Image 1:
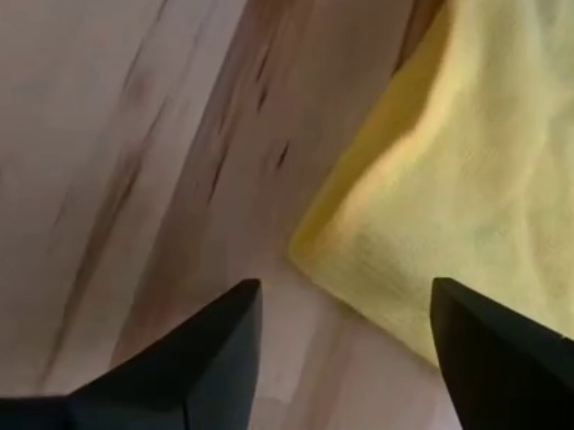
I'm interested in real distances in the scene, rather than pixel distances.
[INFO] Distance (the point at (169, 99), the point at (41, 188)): 3.4 cm
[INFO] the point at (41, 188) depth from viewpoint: 10.0 cm
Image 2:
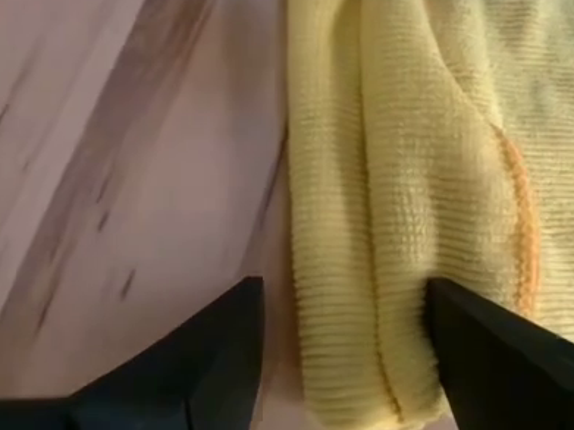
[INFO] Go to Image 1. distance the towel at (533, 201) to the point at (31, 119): 14.5 cm
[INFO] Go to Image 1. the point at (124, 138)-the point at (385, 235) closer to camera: the point at (124, 138)
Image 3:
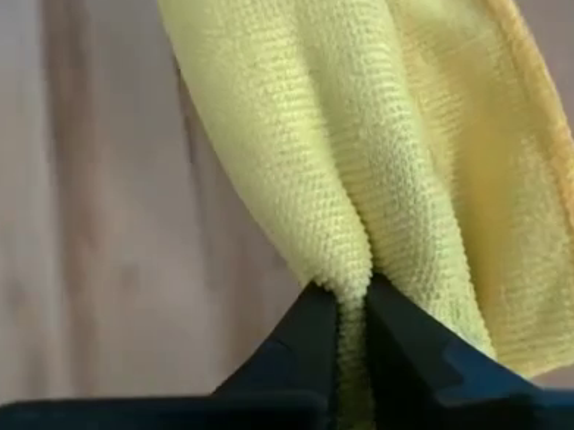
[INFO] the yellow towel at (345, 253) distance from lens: 9.4 cm
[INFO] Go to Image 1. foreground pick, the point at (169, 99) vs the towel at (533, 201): the point at (169, 99)
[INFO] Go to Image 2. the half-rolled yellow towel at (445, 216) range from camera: 10.8 cm
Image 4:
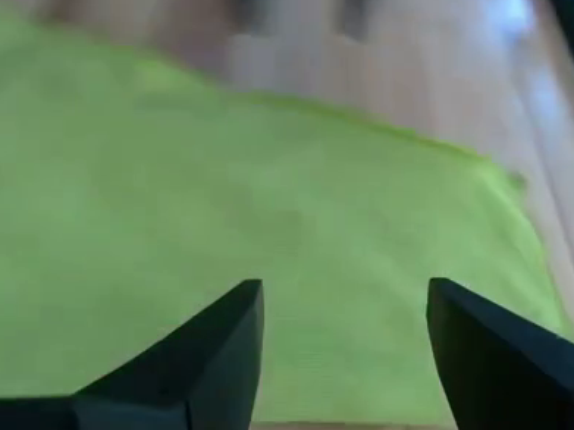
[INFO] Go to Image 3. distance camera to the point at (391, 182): 9.5 cm
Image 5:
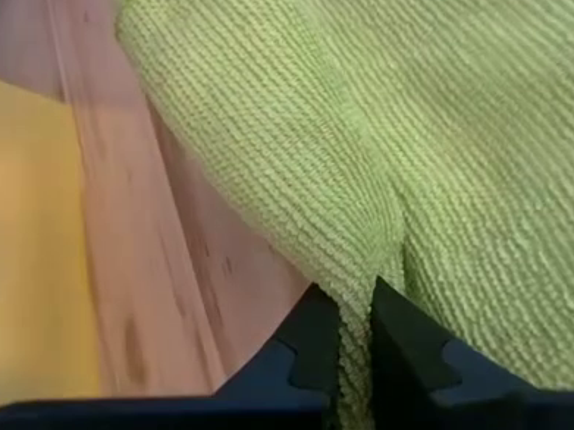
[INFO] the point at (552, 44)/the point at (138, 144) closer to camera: the point at (552, 44)
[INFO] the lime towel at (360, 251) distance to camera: 9.8 cm
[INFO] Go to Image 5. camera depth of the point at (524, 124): 9.4 cm
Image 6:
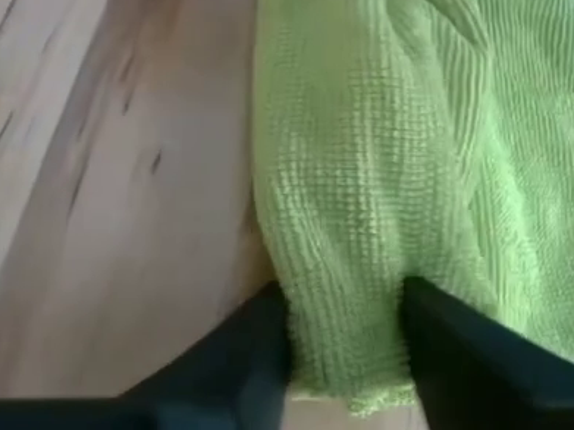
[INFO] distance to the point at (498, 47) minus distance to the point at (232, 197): 2.8 cm
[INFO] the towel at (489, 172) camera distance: 12.0 cm
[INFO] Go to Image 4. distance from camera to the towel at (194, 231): 18.8 cm
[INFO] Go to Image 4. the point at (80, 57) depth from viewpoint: 20.6 cm
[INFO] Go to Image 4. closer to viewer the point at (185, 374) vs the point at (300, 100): the point at (185, 374)
